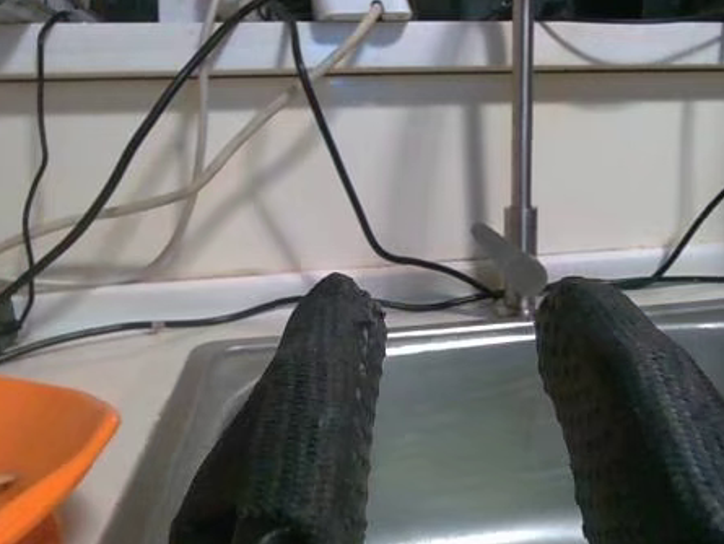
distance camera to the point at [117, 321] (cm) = 54.4
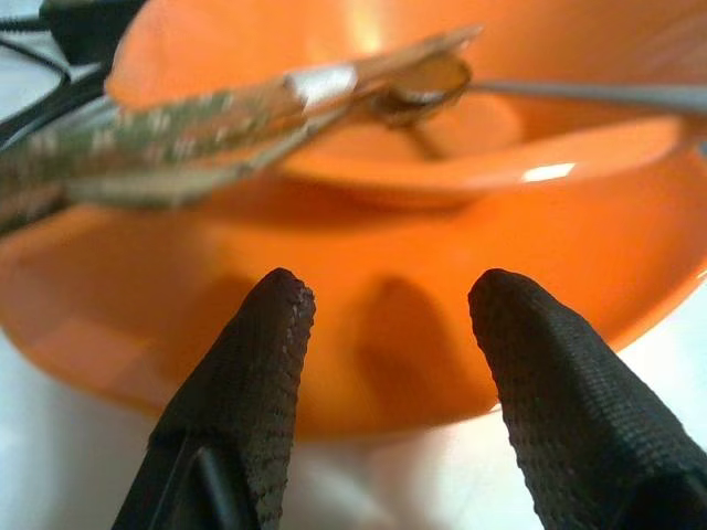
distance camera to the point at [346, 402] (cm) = 10.6
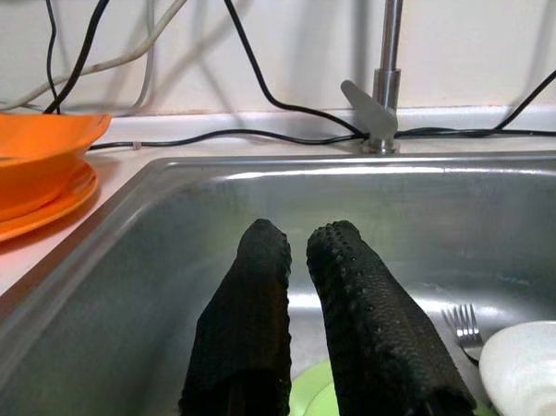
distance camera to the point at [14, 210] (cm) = 28.2
